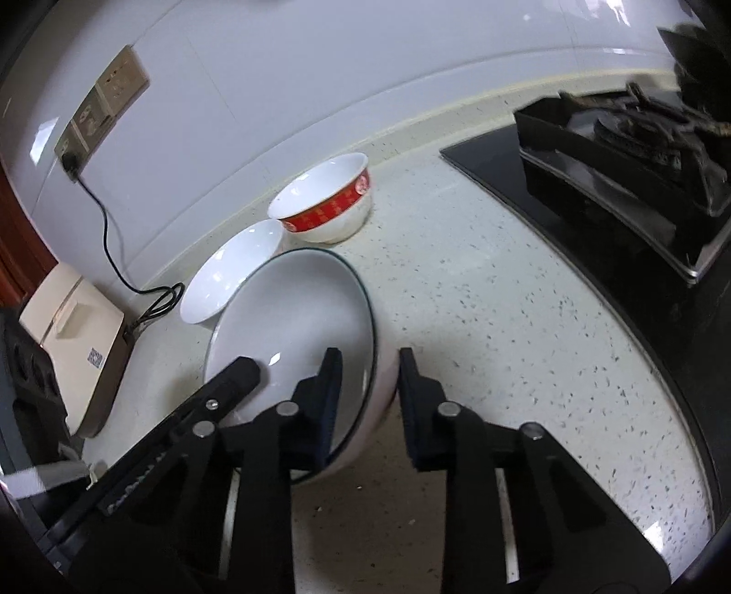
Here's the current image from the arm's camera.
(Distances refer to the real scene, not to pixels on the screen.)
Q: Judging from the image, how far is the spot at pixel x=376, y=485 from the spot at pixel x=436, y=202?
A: ~22.0 cm.
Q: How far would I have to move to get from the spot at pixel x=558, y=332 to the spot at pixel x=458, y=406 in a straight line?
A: ~8.1 cm.
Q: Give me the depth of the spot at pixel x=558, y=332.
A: ~11.5 cm.
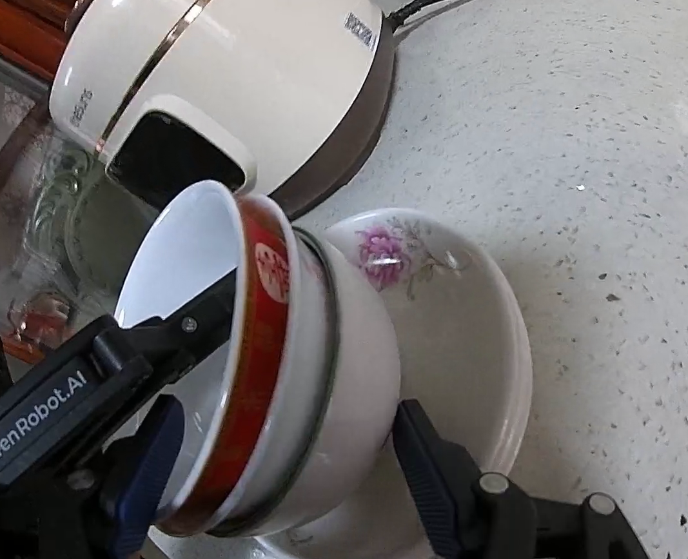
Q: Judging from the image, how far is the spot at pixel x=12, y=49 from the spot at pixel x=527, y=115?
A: ~53.9 cm.
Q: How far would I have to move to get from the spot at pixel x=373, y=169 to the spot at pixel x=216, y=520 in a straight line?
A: ~23.1 cm.
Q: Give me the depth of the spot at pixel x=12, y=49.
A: ~29.1 cm.
